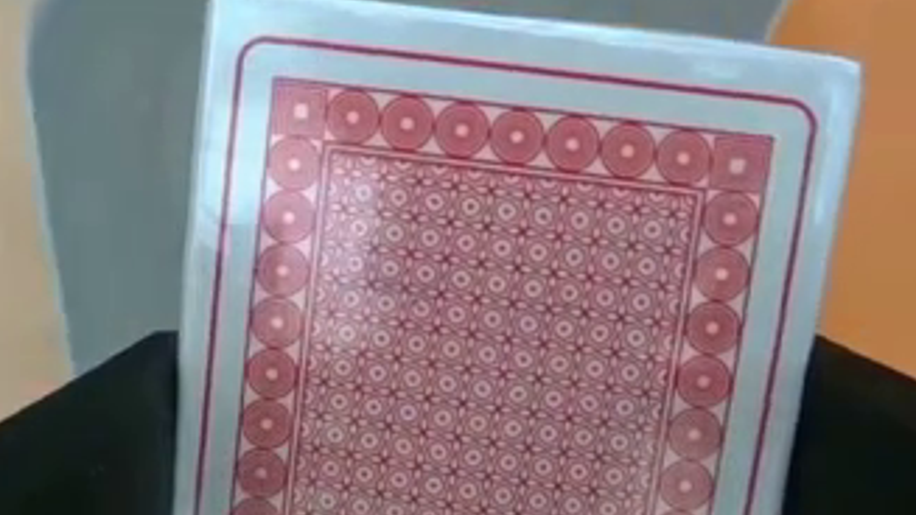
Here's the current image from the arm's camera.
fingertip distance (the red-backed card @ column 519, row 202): 2.8 cm
